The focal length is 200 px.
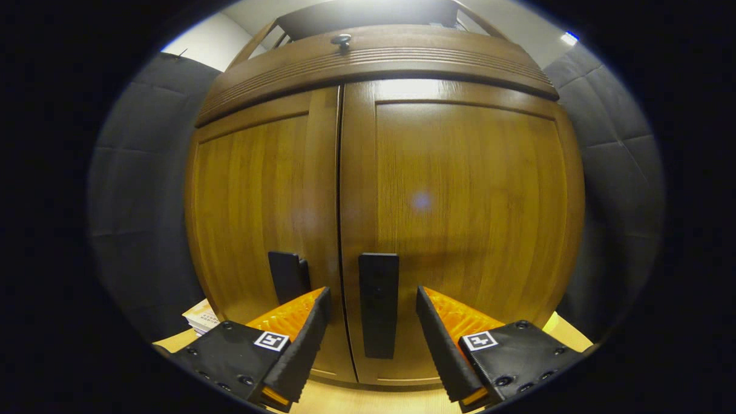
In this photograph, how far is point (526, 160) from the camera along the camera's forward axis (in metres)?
0.132

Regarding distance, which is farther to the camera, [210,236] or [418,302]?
[210,236]

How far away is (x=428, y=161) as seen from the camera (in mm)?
149

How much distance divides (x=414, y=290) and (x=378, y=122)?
0.171m

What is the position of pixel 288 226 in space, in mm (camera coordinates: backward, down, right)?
(-174, 21, -76)

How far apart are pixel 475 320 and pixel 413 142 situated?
0.153 m

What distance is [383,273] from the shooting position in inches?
5.91

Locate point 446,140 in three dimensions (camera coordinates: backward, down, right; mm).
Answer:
(-145, -63, 65)

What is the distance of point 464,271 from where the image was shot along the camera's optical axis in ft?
0.493

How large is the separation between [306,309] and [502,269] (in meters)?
0.173

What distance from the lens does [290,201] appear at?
172 millimetres

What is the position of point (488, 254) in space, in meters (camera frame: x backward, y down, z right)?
(-0.146, 0.049, 0.108)

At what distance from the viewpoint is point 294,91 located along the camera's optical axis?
0.166 meters

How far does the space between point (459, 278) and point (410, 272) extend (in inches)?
1.84

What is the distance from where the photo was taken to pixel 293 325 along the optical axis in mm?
85

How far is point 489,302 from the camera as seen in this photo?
0.147m

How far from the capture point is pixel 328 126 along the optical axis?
0.160 metres

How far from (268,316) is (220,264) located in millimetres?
179

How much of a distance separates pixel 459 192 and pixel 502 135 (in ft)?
0.255

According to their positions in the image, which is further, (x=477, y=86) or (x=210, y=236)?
(x=210, y=236)
